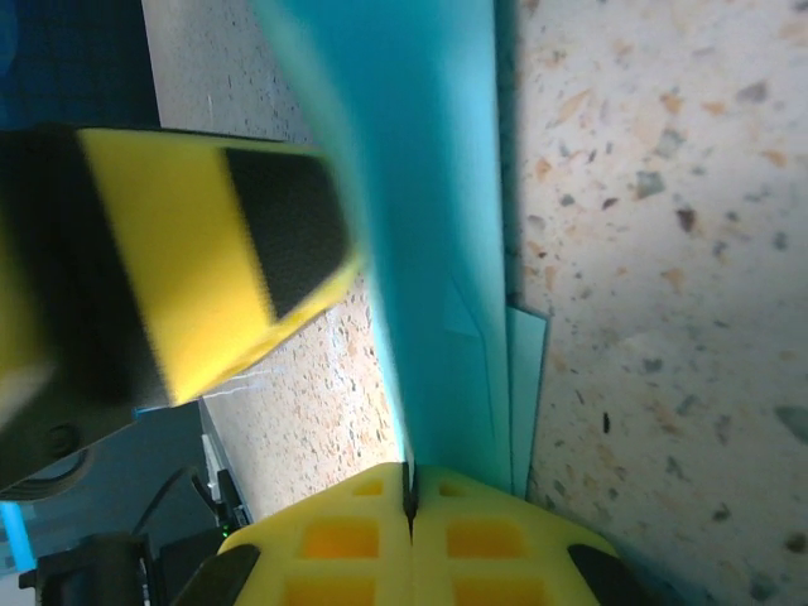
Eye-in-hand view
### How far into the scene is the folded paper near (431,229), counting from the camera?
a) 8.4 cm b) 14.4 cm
a

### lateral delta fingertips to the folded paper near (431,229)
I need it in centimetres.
right: 0.3 cm

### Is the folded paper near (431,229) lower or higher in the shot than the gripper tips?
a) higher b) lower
a

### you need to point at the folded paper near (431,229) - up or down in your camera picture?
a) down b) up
b

